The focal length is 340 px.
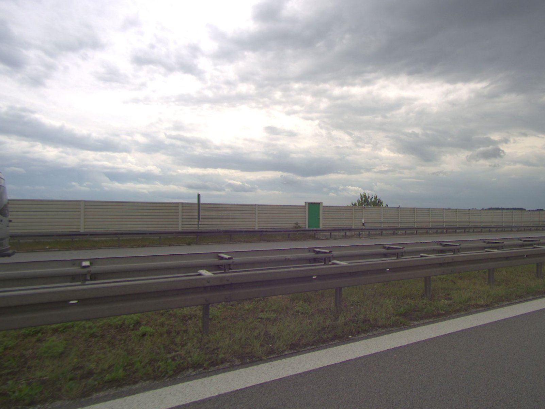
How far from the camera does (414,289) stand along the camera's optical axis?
6058 mm

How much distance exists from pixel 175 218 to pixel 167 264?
15.4 metres

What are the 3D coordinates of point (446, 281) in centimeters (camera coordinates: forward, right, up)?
(678, 353, -150)

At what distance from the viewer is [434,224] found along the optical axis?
92.8 feet

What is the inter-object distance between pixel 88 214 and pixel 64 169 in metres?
1.38

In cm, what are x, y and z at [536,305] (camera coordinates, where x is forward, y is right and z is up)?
(527, 418, -154)

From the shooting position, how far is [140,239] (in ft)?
57.9

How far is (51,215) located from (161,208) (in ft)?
33.6

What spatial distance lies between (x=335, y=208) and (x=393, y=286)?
19067mm

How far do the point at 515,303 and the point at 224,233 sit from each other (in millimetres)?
16416

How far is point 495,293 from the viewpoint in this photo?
19.2 ft

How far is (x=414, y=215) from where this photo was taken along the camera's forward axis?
2902 centimetres

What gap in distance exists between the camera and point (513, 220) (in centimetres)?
3714

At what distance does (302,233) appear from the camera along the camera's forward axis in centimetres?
2212

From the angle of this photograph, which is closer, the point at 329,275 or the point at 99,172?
the point at 329,275

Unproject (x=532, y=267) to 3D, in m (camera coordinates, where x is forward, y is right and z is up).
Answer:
(8.44, 6.58, -1.54)

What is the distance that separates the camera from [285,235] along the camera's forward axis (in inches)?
847

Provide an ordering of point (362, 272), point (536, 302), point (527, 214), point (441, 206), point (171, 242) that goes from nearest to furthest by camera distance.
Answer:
point (362, 272) < point (536, 302) < point (171, 242) < point (441, 206) < point (527, 214)

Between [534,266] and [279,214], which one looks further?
[279,214]

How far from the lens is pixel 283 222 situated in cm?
2324

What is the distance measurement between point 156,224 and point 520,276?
16894 mm

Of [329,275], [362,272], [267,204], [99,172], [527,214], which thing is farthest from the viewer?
[527,214]

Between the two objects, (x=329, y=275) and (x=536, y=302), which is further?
(x=536, y=302)
